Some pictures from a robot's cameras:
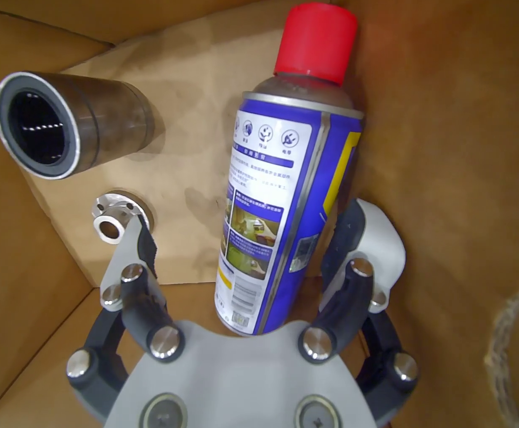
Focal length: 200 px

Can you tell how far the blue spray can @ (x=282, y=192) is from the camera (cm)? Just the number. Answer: 9.8
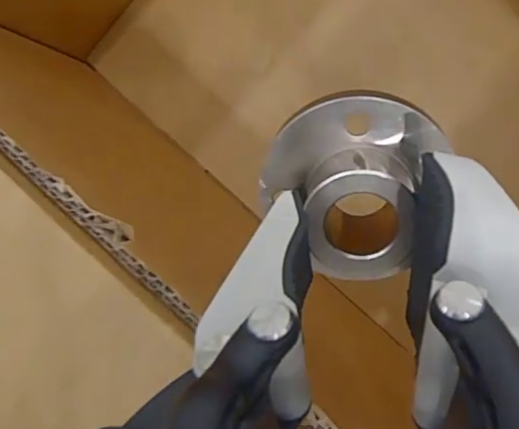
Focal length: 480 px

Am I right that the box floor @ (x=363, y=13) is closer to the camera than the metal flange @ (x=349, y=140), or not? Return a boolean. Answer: False
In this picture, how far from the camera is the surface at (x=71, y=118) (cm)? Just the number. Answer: 23.0
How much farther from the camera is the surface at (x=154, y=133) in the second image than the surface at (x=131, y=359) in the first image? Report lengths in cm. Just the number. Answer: 15.6
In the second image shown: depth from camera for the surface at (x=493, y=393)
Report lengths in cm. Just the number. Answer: 6.9
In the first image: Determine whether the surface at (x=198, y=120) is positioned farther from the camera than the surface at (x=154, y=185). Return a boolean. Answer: False
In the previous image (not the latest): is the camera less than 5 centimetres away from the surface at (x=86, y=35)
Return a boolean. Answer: False
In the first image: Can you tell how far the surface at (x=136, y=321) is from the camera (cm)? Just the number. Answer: 6.4
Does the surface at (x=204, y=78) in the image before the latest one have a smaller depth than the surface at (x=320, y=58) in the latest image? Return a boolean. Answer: True
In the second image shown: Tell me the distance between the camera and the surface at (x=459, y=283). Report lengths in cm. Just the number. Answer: 8.5
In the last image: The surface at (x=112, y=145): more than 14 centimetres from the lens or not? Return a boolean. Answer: True
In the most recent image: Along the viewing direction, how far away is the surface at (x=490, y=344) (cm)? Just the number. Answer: 7.6
